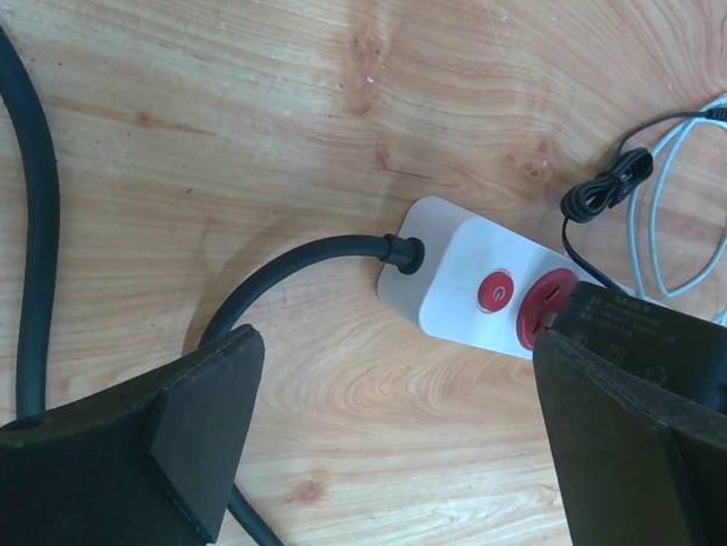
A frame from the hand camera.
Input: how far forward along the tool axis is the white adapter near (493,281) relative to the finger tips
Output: 3.4 cm
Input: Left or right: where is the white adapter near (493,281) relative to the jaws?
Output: right
